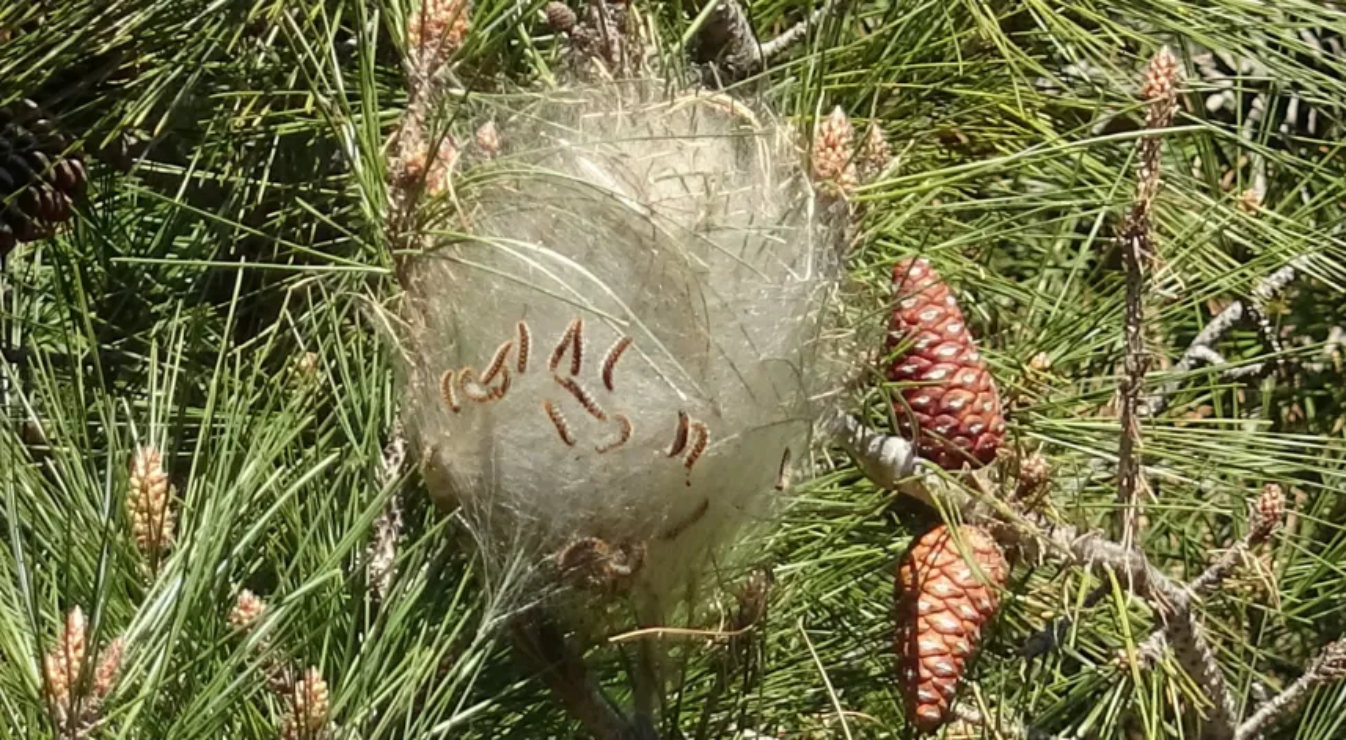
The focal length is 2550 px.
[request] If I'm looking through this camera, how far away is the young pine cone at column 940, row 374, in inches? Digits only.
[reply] 37.4
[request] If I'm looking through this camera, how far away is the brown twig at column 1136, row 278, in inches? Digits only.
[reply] 36.6
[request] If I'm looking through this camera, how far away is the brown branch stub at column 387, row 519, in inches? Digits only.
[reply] 36.0
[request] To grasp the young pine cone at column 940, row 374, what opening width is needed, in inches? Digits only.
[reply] 1.4
